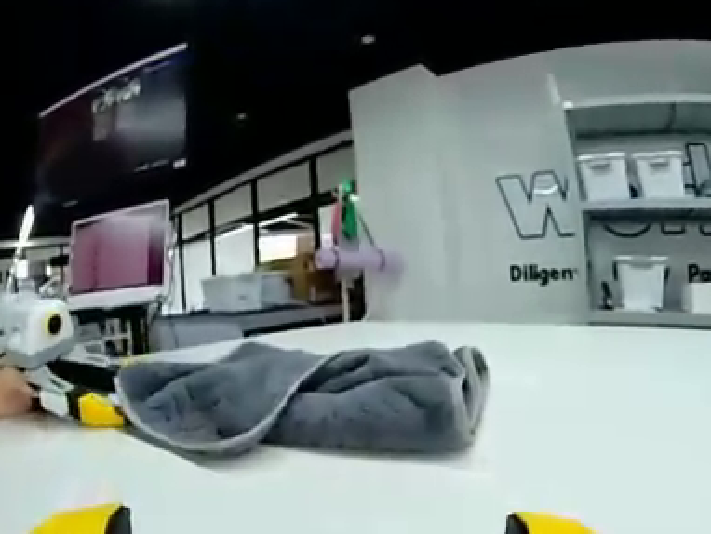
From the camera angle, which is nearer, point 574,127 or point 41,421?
point 41,421

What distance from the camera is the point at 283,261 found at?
3.38 meters

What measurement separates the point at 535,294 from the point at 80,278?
261.3 centimetres

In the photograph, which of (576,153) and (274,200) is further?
(274,200)

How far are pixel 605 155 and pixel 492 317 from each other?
57.02 inches

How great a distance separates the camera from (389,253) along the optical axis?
3.02m

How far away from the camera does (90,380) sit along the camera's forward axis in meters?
0.34

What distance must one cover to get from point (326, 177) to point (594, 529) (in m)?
4.36

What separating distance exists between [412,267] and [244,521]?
279.9 centimetres

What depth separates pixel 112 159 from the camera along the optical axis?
85.9 cm

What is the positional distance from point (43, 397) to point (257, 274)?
2.37 metres

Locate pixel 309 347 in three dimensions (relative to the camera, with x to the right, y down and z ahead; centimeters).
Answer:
(-9.2, 16.3, 78.7)

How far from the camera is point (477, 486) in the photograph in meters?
0.19

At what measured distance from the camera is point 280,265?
3.40 meters

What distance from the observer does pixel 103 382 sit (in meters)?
0.34

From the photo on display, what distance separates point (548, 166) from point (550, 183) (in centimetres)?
12.3

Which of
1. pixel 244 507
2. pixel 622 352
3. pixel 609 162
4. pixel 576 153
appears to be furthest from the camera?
pixel 576 153

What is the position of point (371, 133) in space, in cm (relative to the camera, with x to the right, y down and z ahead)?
(14.9, -111.5, 313.7)

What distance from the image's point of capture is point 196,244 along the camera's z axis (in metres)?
5.77

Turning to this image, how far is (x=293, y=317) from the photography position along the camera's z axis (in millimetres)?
2665

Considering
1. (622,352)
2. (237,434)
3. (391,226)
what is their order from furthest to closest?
(391,226)
(622,352)
(237,434)

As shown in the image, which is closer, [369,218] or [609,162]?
[609,162]

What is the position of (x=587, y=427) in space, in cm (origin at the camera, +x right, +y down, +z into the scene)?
(18.8, 11.5, 25.4)
